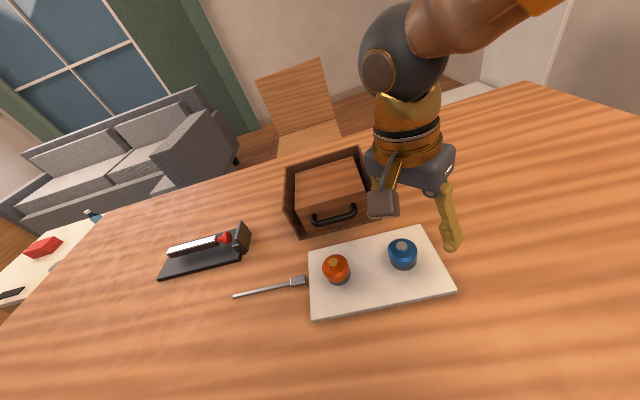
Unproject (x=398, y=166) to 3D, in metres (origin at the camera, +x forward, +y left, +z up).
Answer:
(0.215, -0.075, 0.032)

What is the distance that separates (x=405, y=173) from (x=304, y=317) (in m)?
0.277

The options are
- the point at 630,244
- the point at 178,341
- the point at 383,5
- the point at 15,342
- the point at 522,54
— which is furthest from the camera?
the point at 383,5

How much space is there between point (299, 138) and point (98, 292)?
4.156 ft

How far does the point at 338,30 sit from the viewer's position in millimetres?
2671

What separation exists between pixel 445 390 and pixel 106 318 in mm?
649

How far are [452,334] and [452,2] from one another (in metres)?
0.343

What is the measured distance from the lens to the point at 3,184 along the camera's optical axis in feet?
9.246

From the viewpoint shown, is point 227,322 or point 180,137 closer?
point 227,322

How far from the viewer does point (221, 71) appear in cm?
275.8

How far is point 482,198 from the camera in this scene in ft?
1.395

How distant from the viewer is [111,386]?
1.225 feet

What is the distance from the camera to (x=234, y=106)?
305.2cm

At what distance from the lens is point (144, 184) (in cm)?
195.6

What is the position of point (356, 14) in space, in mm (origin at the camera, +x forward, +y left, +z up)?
(2588, -421, 2141)

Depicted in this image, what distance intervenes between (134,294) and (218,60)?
298.0 cm

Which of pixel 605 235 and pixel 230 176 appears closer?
pixel 605 235

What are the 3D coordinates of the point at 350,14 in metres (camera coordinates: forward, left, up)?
(2.584, -0.352, 2.138)

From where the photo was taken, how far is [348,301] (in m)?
0.348

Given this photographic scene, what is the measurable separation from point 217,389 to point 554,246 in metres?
0.534

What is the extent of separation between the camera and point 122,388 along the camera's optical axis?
0.365 m

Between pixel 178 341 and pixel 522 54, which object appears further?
pixel 522 54

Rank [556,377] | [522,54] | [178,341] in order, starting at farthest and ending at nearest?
1. [522,54]
2. [178,341]
3. [556,377]
